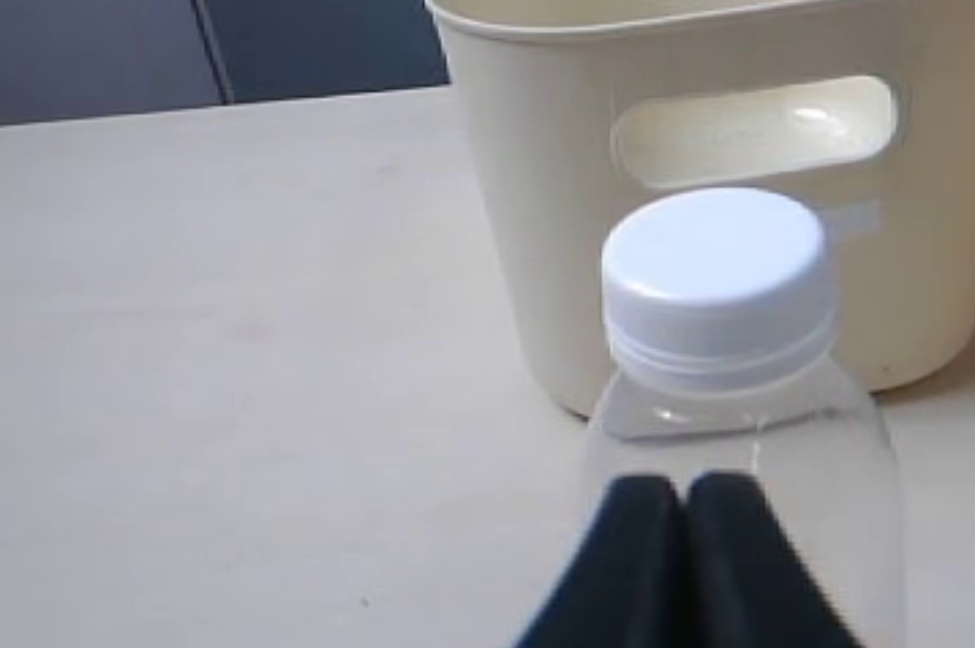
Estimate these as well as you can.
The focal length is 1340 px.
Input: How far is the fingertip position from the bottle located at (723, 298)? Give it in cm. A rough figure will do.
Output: About 10 cm.
